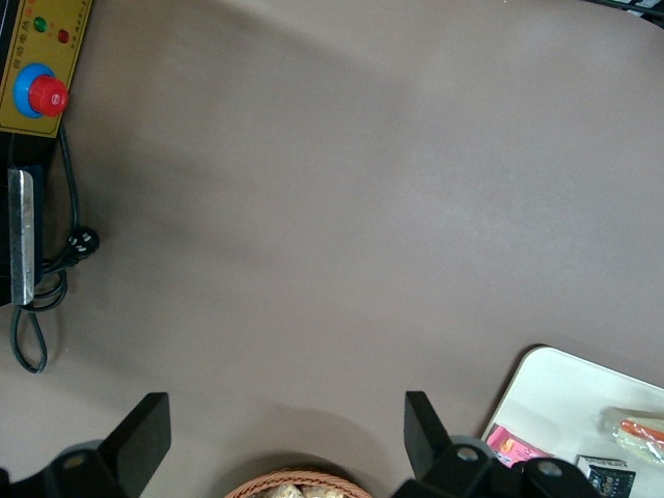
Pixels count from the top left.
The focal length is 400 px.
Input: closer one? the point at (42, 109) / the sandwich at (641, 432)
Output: Pretty sure it's the point at (42, 109).
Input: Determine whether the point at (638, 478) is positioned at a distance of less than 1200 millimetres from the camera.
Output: Yes
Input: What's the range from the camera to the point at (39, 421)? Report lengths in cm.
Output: Roughly 59.8 centimetres from the viewpoint.
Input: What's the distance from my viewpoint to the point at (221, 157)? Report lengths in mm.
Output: Depth: 511 millimetres.
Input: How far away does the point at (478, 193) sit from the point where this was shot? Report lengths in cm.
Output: Roughly 50.8 centimetres from the viewpoint.
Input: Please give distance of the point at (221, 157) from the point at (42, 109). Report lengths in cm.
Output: They're about 19.6 centimetres apart.
